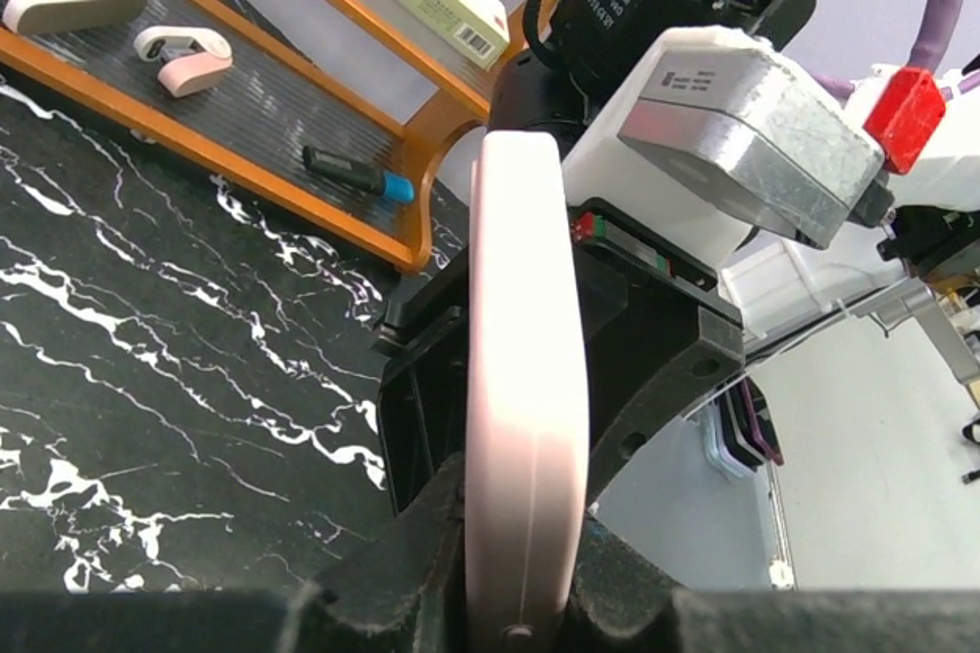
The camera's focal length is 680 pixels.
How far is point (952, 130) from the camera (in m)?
0.342
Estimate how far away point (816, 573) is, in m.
2.422
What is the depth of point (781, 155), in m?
0.131
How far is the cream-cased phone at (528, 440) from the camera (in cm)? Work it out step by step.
True span ≈ 1.2 cm
Opposite edges: (467, 440), (587, 440)
Apparent span = 587 - 467 = 120 px
Distance from the camera = focal length · true span / apparent span = 680 · 1.2 / 120 = 6.8 cm
